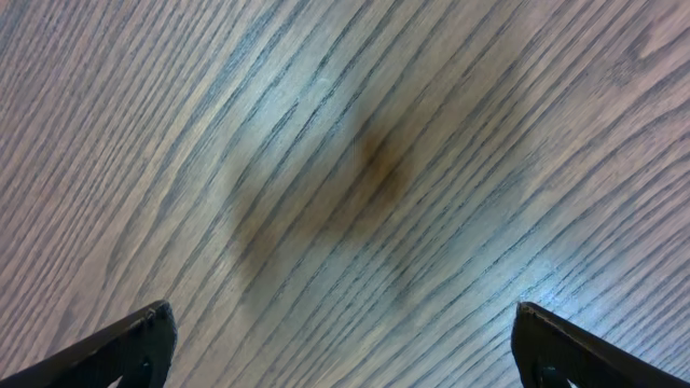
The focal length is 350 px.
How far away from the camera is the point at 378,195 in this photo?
15.1cm

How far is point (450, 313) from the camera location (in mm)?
159

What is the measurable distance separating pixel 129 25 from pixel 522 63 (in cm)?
16.0

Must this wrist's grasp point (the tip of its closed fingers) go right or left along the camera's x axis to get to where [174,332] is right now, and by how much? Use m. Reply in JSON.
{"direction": "left", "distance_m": 0.046}

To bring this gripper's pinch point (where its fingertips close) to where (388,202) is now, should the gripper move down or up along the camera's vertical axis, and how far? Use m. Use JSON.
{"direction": "up", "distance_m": 0.031}

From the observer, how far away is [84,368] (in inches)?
2.49

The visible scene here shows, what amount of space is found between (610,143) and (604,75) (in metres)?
0.03

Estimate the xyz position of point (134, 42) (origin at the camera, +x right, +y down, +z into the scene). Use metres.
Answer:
(-0.087, -0.063, 0.145)

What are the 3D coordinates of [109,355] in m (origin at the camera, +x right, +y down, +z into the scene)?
(-0.047, 0.033, 0.069)

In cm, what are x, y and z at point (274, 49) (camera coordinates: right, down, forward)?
(-2.7, -5.8, 14.2)

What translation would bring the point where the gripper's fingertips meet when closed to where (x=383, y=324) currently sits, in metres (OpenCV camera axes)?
(0.020, 0.027, 0.068)

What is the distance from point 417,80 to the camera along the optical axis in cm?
14.0

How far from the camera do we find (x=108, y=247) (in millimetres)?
165

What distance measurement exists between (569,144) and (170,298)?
0.626ft

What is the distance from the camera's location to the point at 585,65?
135 millimetres

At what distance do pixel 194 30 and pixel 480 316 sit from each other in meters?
0.17

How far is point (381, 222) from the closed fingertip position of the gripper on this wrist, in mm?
65

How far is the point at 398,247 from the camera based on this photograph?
0.507ft

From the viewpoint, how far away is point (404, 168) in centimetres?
14.8

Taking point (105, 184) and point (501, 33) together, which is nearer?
point (501, 33)

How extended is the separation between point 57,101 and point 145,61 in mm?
45

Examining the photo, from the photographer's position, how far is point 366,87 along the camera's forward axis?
0.467 ft

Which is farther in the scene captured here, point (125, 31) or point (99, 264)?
point (99, 264)

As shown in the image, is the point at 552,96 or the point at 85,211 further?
the point at 85,211
